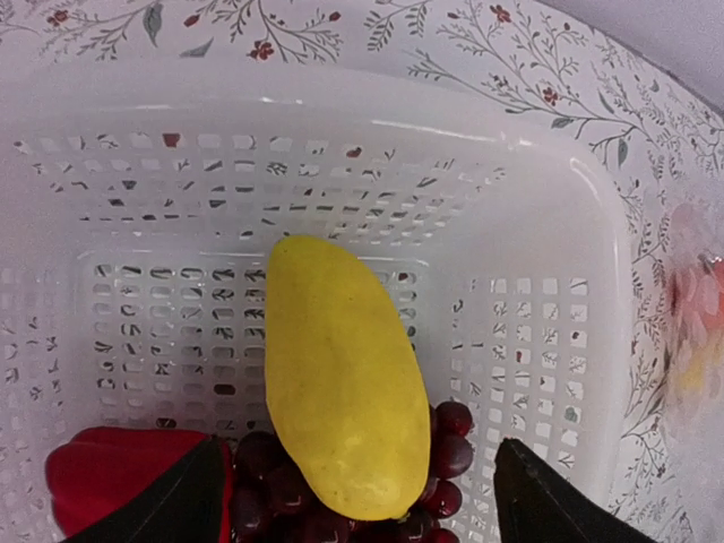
Question: After a left-right flip of the image, is the red fruit at (454,415) to the right or left of the yellow fruit at (345,387)?
Answer: left

Question: Is it untrue that the red fruit at (454,415) is not left of the yellow fruit at (345,387)?
Answer: no

